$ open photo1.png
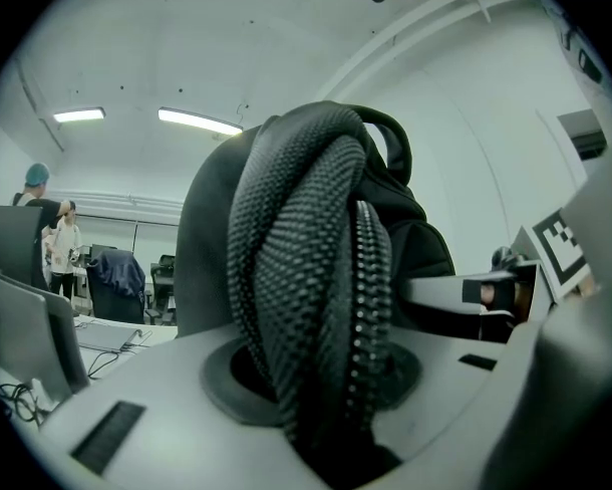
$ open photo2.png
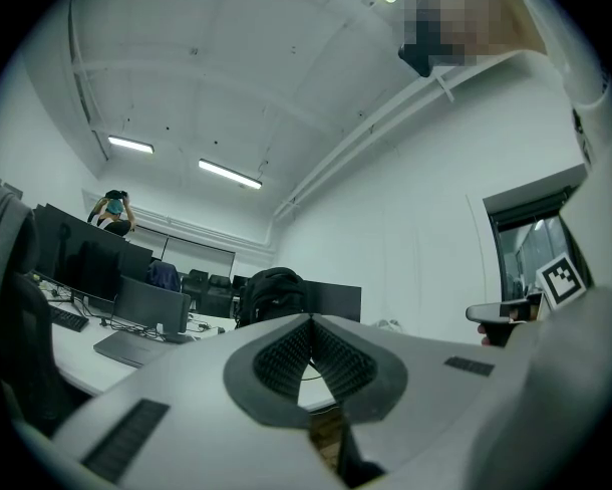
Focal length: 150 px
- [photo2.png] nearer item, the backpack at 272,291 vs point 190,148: The backpack at 272,291
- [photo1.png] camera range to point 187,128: 1.61 meters
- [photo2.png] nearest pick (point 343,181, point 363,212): Point 363,212
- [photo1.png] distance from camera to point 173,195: 2.10 meters
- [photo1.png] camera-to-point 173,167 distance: 1.97 meters
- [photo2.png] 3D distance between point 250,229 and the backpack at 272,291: 3.17 meters
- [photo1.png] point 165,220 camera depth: 2.20 meters
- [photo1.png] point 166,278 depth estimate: 1.36 meters
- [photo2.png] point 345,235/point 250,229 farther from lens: Point 250,229
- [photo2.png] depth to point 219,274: 3.33 meters
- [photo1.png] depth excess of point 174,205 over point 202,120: 0.70 meters
